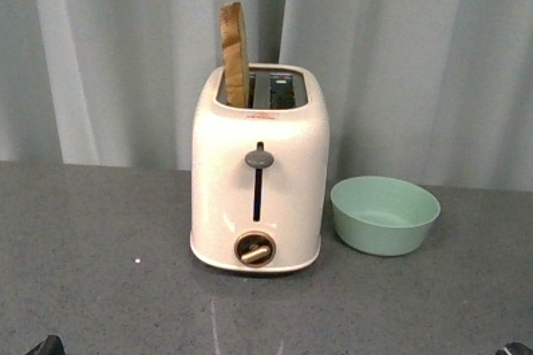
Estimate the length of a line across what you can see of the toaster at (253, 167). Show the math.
Physical size ≈ 12.2 cm
Edges: (192, 165), (326, 170)
Size in the image = √((326 - 192)² + (170 - 165)²) = 134 px
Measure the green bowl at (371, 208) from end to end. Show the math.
Physical size ≈ 11.3 cm
Edges: (334, 215), (438, 215)
Size in the image = 438 - 334 = 104 px
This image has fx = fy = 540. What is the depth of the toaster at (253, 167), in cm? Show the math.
Depth = focal length · physical size / size in the image = 540 · 12.2 / 134 = 49.2 cm
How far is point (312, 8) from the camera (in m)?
0.623
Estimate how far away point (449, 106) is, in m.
0.689
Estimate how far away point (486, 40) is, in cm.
65.1
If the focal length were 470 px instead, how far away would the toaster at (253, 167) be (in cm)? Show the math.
Depth = focal length · physical size / size in the image = 470 · 12.2 / 134 = 42.8 cm
